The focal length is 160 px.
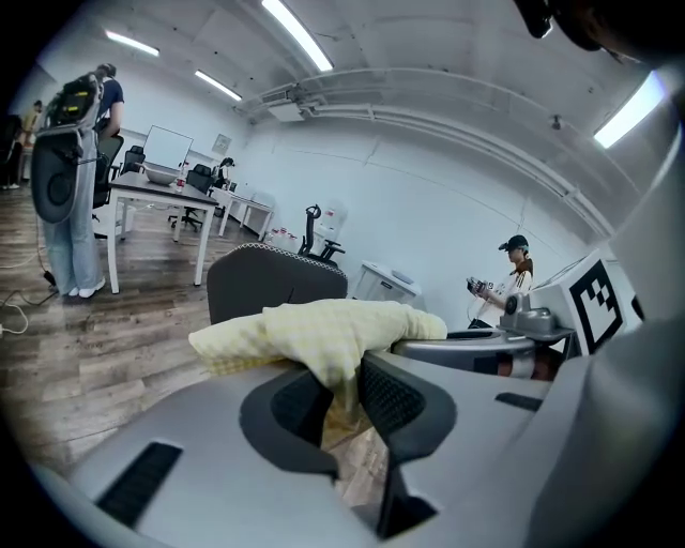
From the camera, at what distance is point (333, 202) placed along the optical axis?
232.0 cm

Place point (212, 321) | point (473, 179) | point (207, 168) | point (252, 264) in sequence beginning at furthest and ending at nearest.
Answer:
point (207, 168), point (473, 179), point (212, 321), point (252, 264)

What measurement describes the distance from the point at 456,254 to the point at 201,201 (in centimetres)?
268.5

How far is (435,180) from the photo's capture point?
1893 mm

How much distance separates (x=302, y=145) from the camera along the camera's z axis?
2807 millimetres

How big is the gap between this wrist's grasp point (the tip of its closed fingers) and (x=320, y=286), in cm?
31.0

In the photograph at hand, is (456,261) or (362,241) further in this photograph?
(362,241)

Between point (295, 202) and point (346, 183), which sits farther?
point (295, 202)

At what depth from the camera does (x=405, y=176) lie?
205.6 centimetres

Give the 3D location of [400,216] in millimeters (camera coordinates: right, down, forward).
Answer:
(801, -794, 2111)

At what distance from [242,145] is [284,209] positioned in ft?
10.35

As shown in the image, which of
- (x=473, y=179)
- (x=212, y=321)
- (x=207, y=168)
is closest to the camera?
(x=212, y=321)

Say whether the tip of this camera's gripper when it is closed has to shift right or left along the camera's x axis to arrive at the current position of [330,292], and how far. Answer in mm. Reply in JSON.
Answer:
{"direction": "left", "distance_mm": 43}

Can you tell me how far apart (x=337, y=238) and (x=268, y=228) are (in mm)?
1670

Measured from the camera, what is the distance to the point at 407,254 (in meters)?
2.10

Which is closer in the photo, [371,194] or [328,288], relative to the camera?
[328,288]

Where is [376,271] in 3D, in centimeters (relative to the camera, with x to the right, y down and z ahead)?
(28.8, -2.0, 139.2)

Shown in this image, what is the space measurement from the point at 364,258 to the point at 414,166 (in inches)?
61.85

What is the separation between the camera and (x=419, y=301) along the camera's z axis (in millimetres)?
2048

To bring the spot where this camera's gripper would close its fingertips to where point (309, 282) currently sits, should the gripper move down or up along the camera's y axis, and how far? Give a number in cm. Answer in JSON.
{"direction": "up", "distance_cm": 3.2}

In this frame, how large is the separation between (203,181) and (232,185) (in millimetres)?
526

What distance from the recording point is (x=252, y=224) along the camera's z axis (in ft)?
11.16

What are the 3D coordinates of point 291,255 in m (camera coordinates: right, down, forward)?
(-0.115, -0.041, 0.351)

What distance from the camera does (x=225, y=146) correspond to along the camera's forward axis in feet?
10.45

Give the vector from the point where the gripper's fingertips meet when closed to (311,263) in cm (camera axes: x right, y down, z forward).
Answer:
(-8.1, -7.6, 26.3)

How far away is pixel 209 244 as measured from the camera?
1905 millimetres

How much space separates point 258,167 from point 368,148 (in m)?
2.82
